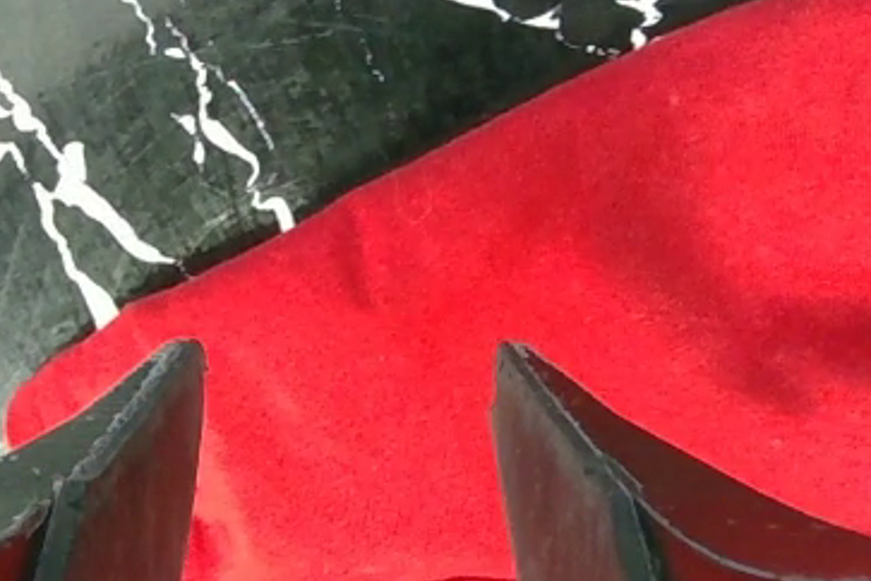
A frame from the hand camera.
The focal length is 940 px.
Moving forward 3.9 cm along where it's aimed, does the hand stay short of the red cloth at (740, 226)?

no

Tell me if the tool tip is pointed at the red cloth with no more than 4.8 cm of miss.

no

